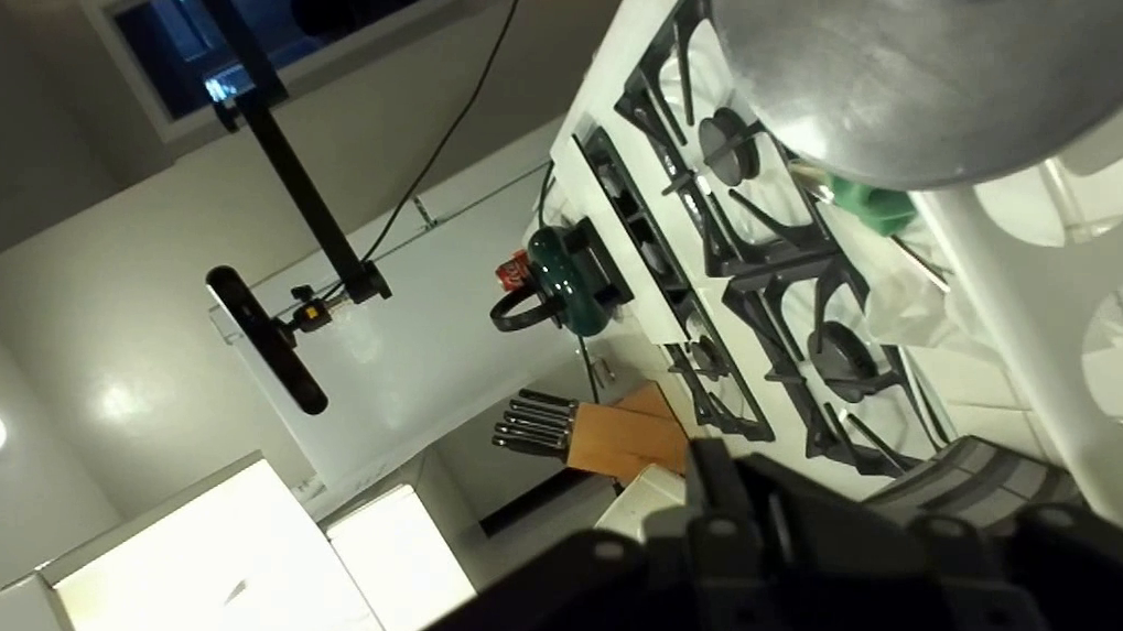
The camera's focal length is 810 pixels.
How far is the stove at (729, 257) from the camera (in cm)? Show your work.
Physical size ~ 49.7 cm
Opposite edges: (607, 37), (846, 467)
Size in pixels = sqrt((846 - 607)**2 + (467 - 37)**2) = 492 px
Depth = focal length * physical size / size in pixels = 810 * 49.7 / 492 = 81.8 cm
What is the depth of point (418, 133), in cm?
281.1
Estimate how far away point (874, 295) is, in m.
0.551
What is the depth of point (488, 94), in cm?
290.6
